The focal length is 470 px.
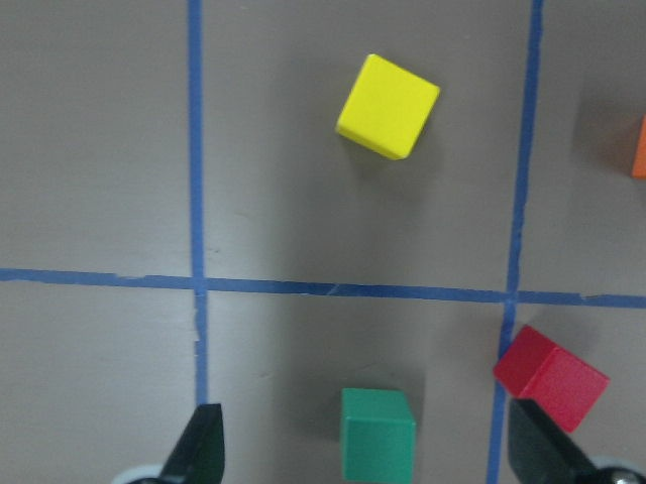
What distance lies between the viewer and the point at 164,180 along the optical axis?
391 mm

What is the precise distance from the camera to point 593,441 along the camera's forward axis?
42.4 centimetres

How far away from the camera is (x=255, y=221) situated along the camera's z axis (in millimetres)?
394

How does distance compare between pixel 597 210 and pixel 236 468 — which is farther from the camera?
pixel 236 468

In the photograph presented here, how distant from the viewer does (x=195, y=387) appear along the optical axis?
16.34 inches

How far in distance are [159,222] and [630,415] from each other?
1.483 feet

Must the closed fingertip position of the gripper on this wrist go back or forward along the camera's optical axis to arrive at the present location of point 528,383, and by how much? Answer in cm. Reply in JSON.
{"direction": "forward", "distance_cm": 18.2}

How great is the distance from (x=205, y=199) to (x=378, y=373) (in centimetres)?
21.2

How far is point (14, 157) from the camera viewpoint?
0.385m

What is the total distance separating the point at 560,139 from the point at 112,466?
48.8cm

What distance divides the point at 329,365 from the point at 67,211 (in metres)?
0.260

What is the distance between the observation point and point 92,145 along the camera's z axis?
0.386 metres

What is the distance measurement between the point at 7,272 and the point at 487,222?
0.412m

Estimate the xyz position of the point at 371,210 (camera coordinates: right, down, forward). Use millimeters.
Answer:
(37, -26, 392)

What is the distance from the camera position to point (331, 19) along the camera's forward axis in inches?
14.62

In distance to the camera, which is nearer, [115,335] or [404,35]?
[404,35]

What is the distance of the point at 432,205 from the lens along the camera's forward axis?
39.2 centimetres

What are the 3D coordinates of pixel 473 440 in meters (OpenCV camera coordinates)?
(0.133, 0.182, 0.425)

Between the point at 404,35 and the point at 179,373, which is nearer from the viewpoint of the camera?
the point at 404,35

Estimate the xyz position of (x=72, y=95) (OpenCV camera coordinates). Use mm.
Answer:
(-208, -119, 379)

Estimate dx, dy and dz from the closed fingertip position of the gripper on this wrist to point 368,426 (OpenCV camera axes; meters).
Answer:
(0.019, 0.078, 0.183)

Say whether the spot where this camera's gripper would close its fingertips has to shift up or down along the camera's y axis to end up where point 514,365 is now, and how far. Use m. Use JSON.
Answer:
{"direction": "down", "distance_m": 0.041}

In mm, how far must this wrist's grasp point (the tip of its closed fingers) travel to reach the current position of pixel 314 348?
252

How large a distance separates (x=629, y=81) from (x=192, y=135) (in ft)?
1.186

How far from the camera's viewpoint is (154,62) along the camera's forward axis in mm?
377
